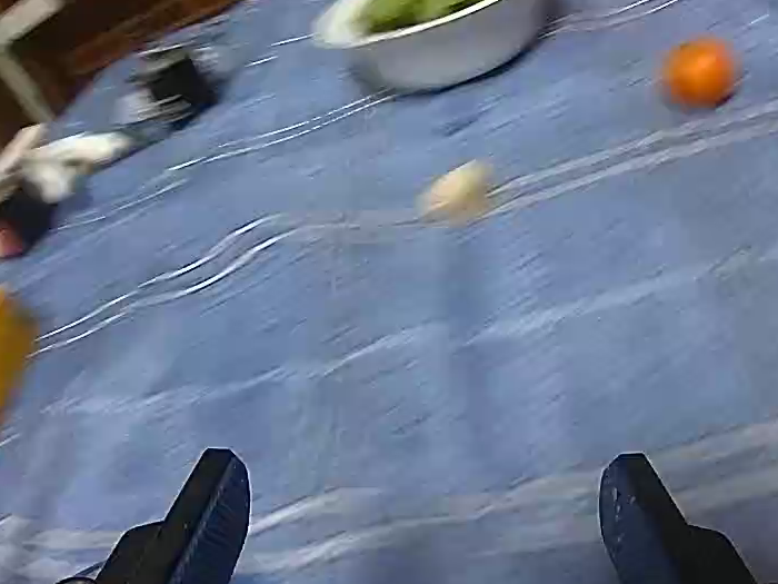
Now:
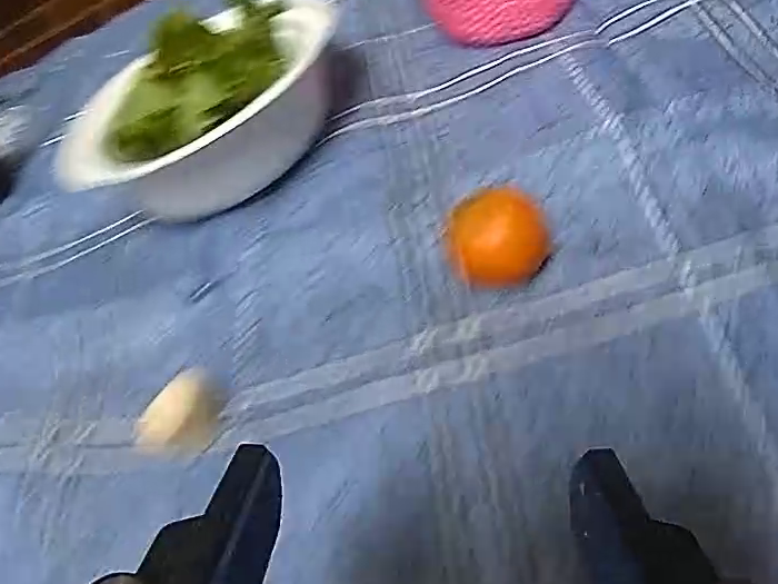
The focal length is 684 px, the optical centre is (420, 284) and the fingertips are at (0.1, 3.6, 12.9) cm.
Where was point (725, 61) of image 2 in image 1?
out of view
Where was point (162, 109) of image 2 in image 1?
[406, 6]
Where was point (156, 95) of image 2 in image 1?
out of view
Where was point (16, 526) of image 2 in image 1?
[292, 297]
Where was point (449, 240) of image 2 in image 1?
[661, 79]
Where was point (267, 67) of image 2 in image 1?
out of view
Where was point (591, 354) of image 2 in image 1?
[777, 137]
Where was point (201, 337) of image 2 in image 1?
[464, 152]
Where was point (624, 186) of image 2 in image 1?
[775, 55]
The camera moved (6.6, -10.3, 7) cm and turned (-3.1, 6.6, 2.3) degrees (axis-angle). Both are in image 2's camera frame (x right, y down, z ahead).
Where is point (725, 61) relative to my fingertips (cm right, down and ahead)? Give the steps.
Same point in image 1: out of view, so can't triangulate
Depth ≈ 25.6 cm
Right of the camera ≈ 12.8 cm
Down from the camera ≈ -9.3 cm
Offset = (right, down, depth) − fingertips = (12.8, -9.3, 25.6) − (0.1, 3.6, 12.9) = (12.7, -12.9, 12.7) cm
If I closed now, would that point be between the fingertips? no
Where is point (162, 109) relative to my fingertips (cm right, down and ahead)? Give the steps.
Same point in image 1: (406, 6)
Lens distortion: too large to triangulate
Depth ≈ 30.0 cm
Right of the camera ≈ -12.2 cm
Down from the camera ≈ -8.3 cm
Offset = (right, down, depth) − fingertips = (-12.2, -8.3, 30.0) − (0.1, 3.6, 12.9) = (-12.3, -11.9, 17.1) cm
If I closed now, would that point be between the fingertips? no
